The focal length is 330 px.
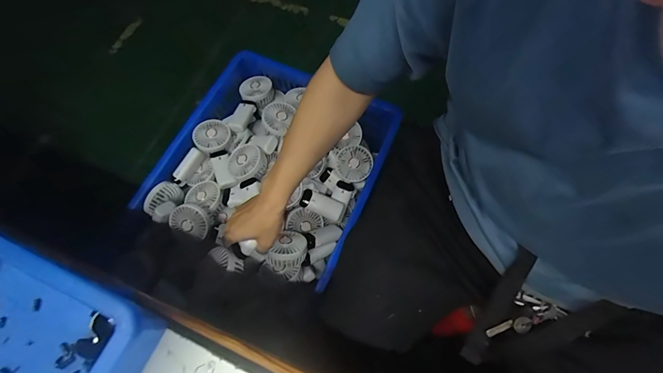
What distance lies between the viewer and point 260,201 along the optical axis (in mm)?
541

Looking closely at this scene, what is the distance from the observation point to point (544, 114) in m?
0.27

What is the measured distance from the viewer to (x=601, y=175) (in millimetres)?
267

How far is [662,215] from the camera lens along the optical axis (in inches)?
9.73

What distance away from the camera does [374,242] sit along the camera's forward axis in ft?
1.69

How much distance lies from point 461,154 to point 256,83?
2.208 ft

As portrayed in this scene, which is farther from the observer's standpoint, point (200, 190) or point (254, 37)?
point (254, 37)

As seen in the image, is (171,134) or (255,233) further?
(171,134)

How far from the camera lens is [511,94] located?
28.2cm

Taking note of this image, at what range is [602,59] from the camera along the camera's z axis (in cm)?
20.4

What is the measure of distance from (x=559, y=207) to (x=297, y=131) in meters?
0.32

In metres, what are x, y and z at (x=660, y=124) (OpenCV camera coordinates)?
(0.207, -0.039, 0.208)

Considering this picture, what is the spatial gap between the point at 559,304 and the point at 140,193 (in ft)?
2.67

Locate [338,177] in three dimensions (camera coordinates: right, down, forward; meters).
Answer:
(0.017, -0.023, 0.830)

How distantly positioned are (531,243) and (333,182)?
51.9cm

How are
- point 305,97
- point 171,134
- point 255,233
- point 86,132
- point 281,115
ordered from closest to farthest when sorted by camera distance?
point 305,97
point 255,233
point 281,115
point 86,132
point 171,134

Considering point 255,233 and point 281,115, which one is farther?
point 281,115

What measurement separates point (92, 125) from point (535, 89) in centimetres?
148.8

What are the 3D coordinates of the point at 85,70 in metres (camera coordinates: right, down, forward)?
(-0.933, -0.440, 1.252)

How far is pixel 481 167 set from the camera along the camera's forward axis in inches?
15.03

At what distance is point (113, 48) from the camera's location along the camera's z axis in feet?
4.91

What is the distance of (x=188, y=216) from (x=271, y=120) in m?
0.29

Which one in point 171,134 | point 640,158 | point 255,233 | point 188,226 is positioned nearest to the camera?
point 640,158
